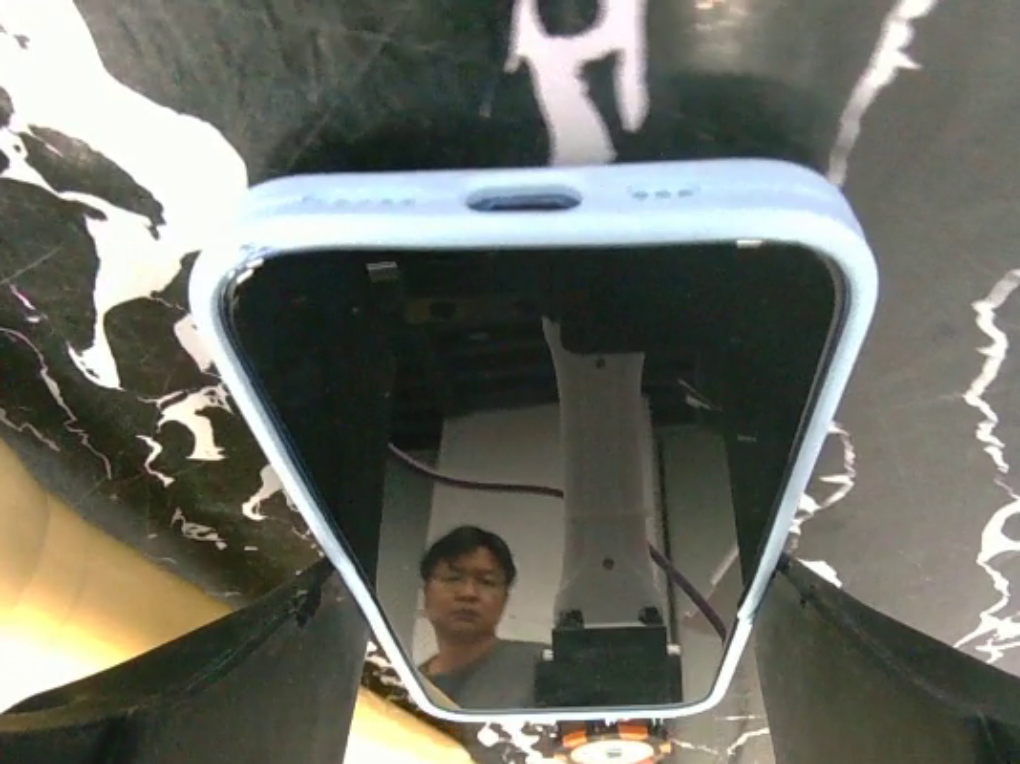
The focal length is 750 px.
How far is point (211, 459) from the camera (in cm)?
12.4
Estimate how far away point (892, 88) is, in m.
0.079
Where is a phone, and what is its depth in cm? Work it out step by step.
Pixel: (537, 396)
Endpoints: (268, 456), (824, 436)
Size in the image = √((824 − 268)² + (456 − 436)²) = 556 px
Physical size ≈ 7.2 cm
Depth = focal length × physical size ÷ size in the image = 750 × 7.2 ÷ 556 = 9.7 cm
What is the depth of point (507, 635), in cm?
14.2
